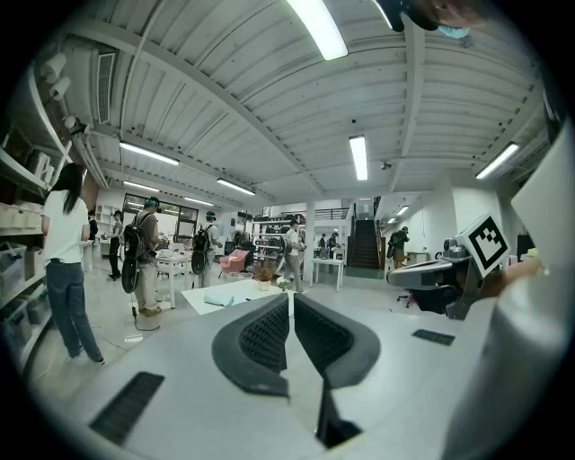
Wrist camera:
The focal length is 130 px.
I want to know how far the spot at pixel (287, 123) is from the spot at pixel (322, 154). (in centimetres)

94.7

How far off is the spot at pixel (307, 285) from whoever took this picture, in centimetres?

354.5

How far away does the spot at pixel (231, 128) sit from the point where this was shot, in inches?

69.9

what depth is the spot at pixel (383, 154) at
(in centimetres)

205.1

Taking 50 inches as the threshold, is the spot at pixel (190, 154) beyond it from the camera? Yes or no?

yes

